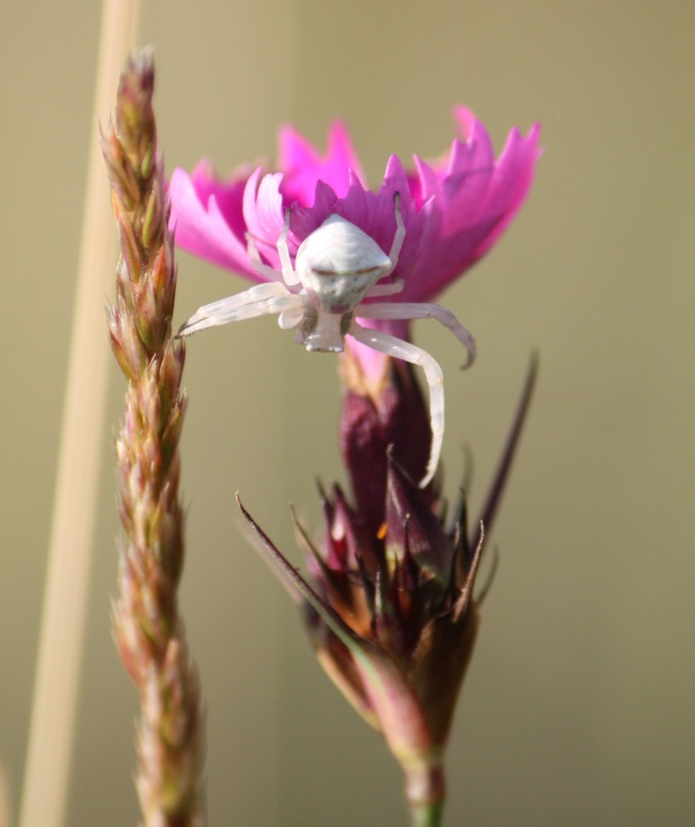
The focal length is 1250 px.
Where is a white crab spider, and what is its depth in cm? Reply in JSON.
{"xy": [338, 302], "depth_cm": 6.0}
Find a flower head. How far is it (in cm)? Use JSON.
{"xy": [398, 588], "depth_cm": 6.4}
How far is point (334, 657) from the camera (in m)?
0.07
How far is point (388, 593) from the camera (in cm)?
6.3
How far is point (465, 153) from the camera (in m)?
0.06
